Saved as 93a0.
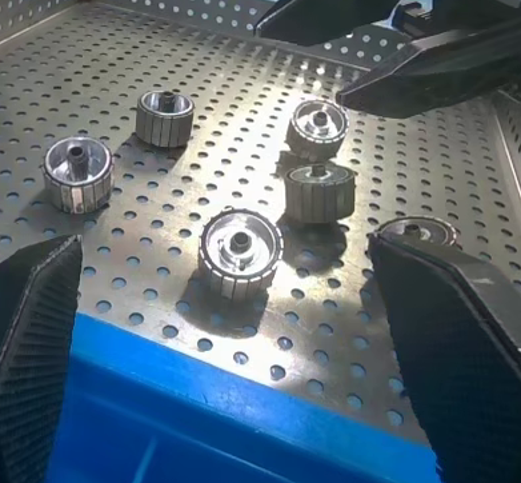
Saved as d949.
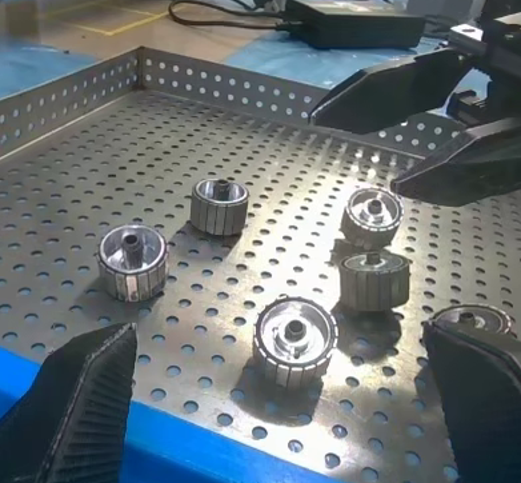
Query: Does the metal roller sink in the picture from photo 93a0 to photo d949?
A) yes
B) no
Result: A
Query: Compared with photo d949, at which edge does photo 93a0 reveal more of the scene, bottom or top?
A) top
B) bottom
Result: B
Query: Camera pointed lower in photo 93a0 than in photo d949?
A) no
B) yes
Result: B
